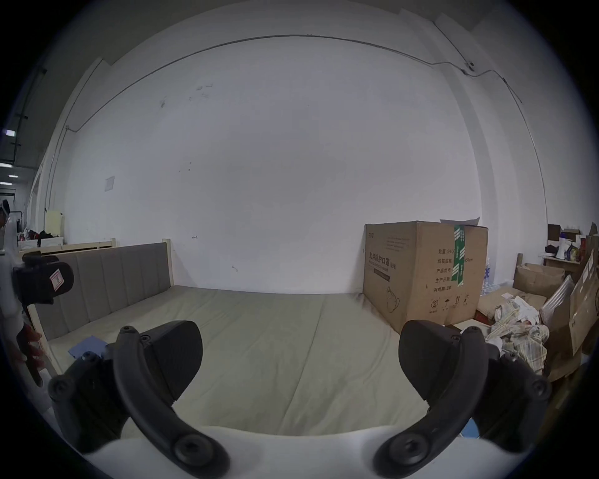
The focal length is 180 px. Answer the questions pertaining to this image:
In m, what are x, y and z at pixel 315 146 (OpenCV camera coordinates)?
(0.114, -0.679, 1.169)

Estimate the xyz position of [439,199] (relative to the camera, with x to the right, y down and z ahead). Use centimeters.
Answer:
(118.8, -34.1, 117.1)

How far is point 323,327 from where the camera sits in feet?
2.443

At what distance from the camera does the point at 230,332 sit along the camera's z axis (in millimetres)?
663

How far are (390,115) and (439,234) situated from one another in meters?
1.196

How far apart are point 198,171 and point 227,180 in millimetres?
279

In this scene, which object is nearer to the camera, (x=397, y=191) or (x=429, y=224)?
(x=429, y=224)

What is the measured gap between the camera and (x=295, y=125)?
116.1cm

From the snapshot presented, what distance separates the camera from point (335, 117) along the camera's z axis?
1151 mm

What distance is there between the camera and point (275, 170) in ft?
3.879

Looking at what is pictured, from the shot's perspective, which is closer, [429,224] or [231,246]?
[429,224]

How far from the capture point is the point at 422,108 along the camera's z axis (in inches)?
43.97

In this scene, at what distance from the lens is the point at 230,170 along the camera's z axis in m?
1.185

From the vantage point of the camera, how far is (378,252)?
3.209 feet

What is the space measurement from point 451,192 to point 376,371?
1582mm

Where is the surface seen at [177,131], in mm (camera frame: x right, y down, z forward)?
(-1117, -993, 1166)

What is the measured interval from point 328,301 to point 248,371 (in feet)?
2.335

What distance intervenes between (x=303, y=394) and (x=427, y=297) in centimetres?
61.0

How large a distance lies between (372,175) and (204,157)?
4.266ft

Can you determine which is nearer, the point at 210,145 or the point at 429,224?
the point at 429,224

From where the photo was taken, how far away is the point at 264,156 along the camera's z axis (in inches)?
46.34
